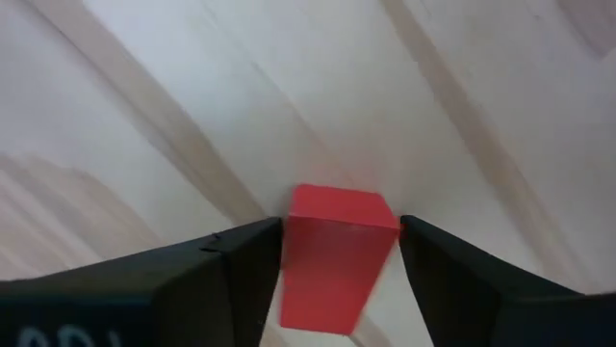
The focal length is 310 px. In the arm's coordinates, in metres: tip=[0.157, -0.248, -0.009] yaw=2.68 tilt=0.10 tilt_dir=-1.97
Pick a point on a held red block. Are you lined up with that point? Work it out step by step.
Held red block: pixel (337, 265)
Where the gripper would land: (340, 231)
Gap right in the image ≈ -0.002 m
Gap up in the image ≈ -0.005 m
Image right, in the arm's axes = (cos(yaw), sin(yaw)) = (cos(2.68), sin(2.68)) = (-0.895, 0.445)
Image up, in the arm's axes = (-sin(yaw), cos(yaw)) = (-0.445, -0.895)
Move = gap right × image right + gap up × image up = -0.002 × (-0.895, 0.445) + (-0.005) × (-0.445, -0.895) = (0.004, 0.004) m
Target = tip + move = (0.157, -0.248) + (0.004, 0.004) = (0.161, -0.244) m
Length of the move = √(0.004² + 0.004²) = 0.006 m
Lined up (within 0.02 m)? 0.006 < 0.02, so yes
